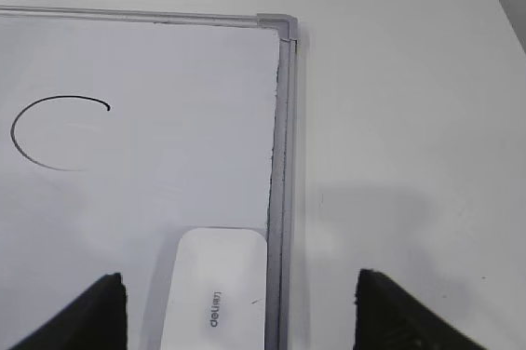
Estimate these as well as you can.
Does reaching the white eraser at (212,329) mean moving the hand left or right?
left
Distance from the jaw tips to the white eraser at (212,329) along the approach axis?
118 mm
